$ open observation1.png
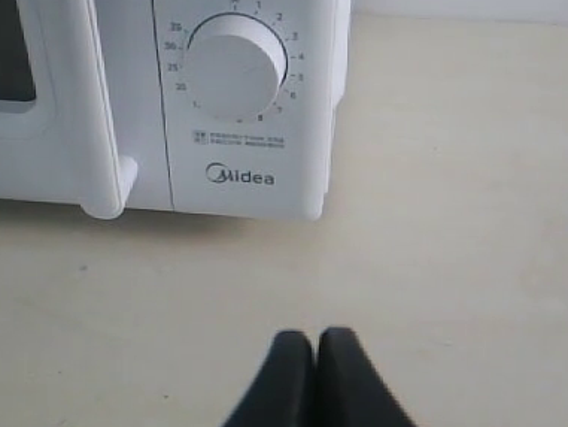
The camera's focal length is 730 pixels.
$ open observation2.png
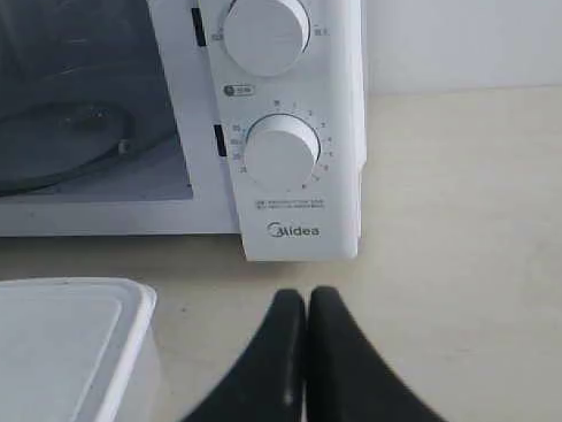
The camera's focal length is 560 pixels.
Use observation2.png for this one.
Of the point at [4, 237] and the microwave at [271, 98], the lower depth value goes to the microwave at [271, 98].
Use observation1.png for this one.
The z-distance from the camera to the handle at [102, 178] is 14.0 inches.
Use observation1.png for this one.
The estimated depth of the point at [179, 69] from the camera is 13.4 inches.
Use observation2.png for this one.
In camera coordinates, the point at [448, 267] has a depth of 16.1 inches.
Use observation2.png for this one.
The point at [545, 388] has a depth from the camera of 12.5 inches.
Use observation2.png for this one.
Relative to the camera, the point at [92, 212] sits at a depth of 17.7 inches.
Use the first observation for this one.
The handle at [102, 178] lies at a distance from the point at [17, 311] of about 3.1 inches.
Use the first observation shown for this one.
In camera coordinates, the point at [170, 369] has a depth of 13.3 inches.
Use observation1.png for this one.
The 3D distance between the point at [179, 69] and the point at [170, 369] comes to 5.4 inches.
